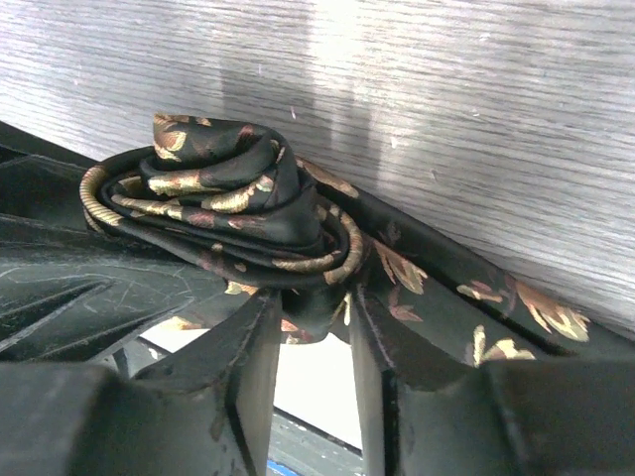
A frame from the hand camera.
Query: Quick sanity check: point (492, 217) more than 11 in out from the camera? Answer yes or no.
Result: No.
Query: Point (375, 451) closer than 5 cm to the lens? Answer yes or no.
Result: No.
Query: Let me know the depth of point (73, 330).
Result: 13.0 cm.
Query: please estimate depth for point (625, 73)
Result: 9.3 cm.
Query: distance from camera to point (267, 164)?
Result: 11.7 cm.
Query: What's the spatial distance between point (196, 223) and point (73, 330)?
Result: 5.2 cm.
